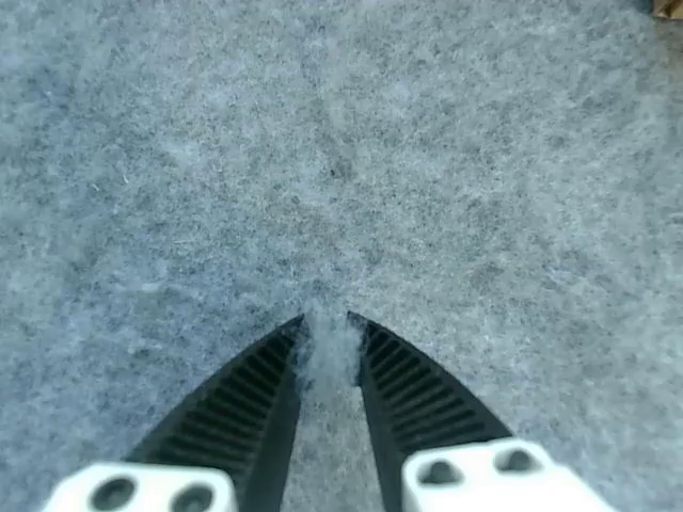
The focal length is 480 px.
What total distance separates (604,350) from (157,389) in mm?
125

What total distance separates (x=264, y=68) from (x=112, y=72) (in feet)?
0.156

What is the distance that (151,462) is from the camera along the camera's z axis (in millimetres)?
79

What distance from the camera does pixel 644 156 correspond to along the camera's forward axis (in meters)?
0.139

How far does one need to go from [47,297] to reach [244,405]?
0.269 feet

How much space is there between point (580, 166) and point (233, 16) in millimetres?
114

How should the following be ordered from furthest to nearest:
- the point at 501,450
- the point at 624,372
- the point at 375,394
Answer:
the point at 624,372 > the point at 375,394 > the point at 501,450

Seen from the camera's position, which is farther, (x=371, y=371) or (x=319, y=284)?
(x=319, y=284)

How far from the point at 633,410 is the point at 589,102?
0.087 meters

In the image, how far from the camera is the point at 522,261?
13.7cm

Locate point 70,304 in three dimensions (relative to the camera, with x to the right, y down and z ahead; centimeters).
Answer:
(-7.9, 1.4, 14.2)

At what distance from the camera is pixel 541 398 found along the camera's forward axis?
0.132 meters

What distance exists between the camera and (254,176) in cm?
14.4

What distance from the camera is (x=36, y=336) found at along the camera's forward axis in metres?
0.142

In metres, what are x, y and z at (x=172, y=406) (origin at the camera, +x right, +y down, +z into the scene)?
(-0.047, 0.042, 0.136)

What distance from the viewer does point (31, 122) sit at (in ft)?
0.493

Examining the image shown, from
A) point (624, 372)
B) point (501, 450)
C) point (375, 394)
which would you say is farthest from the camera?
point (624, 372)

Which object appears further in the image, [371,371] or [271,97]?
[271,97]

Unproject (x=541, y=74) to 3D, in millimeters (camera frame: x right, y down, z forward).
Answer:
(59, -54, 143)

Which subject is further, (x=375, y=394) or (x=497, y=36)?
(x=497, y=36)

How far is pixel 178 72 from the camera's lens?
0.491 feet

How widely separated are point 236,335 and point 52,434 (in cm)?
5.9

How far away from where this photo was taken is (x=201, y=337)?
0.139 m
